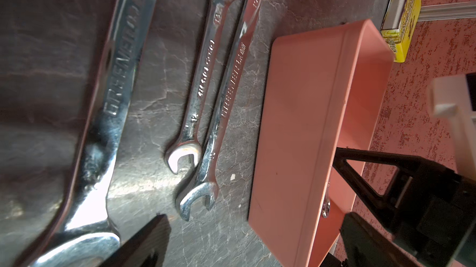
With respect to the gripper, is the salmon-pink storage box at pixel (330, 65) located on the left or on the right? right
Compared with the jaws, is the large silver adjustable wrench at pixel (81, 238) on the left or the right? left
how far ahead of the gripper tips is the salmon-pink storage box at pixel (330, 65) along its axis ~7.6 cm
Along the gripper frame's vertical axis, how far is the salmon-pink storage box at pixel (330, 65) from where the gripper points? 6.1 cm up
